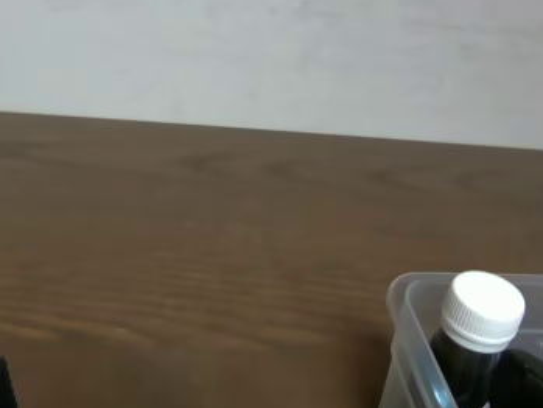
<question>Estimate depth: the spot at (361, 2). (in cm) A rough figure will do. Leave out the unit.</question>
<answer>55</answer>
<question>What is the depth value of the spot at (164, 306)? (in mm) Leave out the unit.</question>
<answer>351</answer>
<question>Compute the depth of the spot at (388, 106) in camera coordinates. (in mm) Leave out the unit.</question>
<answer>617</answer>
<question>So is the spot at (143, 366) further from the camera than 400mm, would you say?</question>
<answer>No.</answer>
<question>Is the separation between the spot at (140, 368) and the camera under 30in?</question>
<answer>Yes.</answer>
